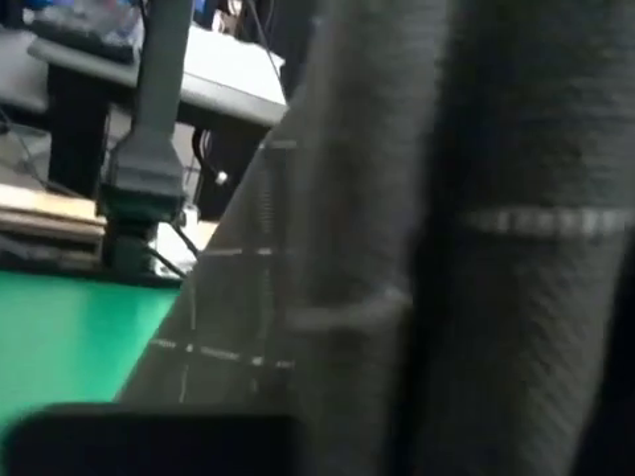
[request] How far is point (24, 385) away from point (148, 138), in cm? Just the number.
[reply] 25.8
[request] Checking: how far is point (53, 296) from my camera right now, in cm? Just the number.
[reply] 47.5
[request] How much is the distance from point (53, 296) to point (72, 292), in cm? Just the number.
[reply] 1.8
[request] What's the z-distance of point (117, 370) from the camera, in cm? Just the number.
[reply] 42.4
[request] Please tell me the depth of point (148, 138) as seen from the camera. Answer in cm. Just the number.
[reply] 47.3
